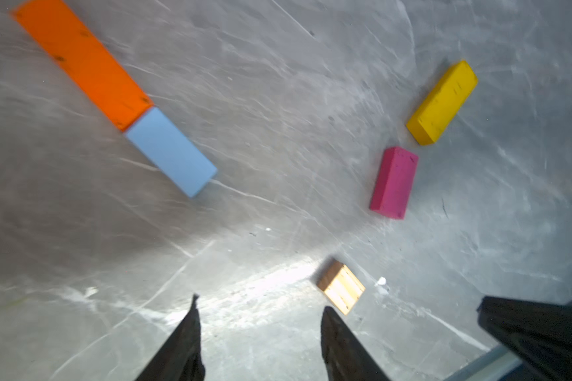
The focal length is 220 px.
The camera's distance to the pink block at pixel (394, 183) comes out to 0.21 metres.
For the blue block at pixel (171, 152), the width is 0.03 metres.
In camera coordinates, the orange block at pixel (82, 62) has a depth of 0.15 metres.
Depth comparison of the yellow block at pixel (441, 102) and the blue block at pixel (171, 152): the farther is the yellow block.
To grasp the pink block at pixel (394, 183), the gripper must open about 0.03 metres.
